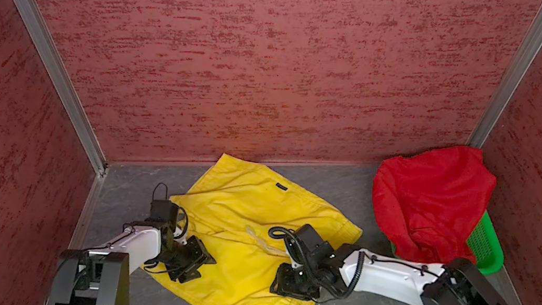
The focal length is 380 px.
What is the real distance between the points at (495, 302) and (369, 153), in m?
0.775
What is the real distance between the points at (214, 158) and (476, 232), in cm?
80.4
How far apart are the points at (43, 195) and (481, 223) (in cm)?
113.9
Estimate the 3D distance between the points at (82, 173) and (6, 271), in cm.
43.7
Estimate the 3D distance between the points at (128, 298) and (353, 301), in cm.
58.6
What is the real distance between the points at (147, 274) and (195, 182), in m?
0.332
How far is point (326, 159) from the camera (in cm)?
126.7
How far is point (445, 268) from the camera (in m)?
0.535
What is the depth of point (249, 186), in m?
1.168
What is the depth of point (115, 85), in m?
1.048
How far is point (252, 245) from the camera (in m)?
1.015
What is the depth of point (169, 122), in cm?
114.3
